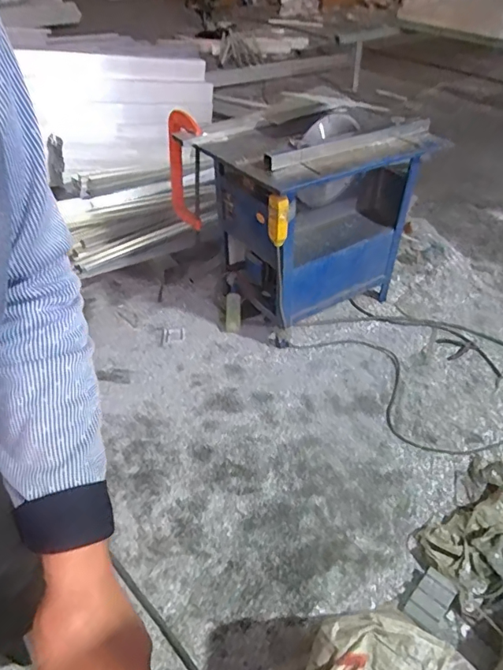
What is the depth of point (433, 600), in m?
1.089
